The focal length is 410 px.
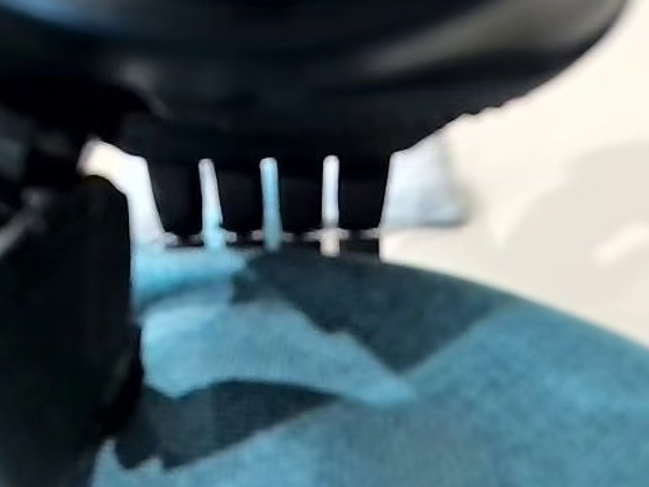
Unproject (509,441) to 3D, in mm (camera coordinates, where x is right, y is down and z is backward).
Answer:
(31, 33, -72)

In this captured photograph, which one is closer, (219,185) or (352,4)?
(352,4)

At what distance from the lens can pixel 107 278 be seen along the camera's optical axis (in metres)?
0.063

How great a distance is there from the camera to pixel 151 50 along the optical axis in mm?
46

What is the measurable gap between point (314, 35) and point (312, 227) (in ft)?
0.243

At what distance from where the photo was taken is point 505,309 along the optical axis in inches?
3.47

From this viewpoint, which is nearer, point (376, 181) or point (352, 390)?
point (352, 390)

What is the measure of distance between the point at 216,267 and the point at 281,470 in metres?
0.044

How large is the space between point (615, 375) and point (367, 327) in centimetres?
4.5

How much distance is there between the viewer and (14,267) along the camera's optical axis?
0.048 m

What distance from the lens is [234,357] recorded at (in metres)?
0.079

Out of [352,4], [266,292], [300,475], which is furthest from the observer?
[266,292]

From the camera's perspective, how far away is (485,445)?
7.2 centimetres

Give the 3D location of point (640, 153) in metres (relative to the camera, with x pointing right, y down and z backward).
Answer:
(0.186, -0.053, -0.257)

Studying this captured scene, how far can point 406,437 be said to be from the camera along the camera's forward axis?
0.234ft

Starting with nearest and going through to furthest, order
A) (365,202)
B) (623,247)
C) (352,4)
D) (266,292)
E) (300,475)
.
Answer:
1. (352,4)
2. (300,475)
3. (266,292)
4. (365,202)
5. (623,247)

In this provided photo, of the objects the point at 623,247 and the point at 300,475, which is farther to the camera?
the point at 623,247

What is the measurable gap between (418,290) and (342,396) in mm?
28

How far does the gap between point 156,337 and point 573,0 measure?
8.7 cm

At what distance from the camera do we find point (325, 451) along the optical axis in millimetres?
68

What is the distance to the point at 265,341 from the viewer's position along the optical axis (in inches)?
3.17

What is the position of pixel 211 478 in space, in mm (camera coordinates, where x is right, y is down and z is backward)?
(-18, 38, -65)

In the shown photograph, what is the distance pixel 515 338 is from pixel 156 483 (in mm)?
70
